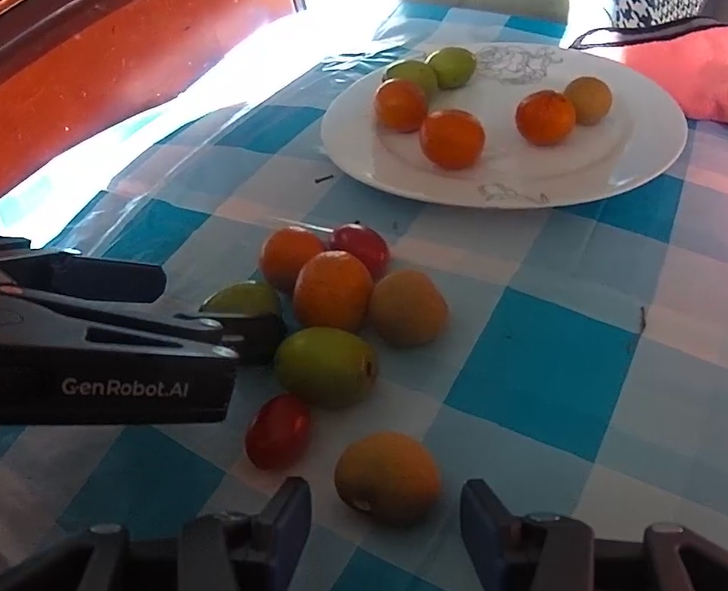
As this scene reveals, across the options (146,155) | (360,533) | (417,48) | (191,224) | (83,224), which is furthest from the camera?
(417,48)

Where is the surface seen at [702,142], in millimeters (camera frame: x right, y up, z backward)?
(193, 94, -276)

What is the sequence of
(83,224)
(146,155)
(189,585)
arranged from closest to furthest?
(189,585) → (83,224) → (146,155)

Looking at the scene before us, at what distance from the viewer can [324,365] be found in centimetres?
18.8

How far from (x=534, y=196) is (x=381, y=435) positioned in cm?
13.1

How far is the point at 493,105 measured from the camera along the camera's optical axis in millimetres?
325

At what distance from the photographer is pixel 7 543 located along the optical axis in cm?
18.7

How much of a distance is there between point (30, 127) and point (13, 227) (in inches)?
3.00

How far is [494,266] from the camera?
232 millimetres

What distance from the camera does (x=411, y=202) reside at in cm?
27.3

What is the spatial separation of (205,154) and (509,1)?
0.293m

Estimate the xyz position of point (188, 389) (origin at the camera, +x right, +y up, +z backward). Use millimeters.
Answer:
(-45, -23, -139)

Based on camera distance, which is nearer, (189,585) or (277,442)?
(189,585)

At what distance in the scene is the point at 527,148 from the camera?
0.929 ft

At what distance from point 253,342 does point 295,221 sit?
9.6 cm

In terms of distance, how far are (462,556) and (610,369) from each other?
8.5 cm

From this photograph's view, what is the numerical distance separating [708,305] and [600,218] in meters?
0.066

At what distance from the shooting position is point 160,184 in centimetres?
34.1

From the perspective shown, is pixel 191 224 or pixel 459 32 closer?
pixel 191 224

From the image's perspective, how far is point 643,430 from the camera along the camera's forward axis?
17.0cm

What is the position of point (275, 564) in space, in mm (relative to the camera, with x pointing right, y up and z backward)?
(-16, -46, -89)

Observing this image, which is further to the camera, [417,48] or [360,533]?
[417,48]

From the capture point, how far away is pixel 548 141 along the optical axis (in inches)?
10.76
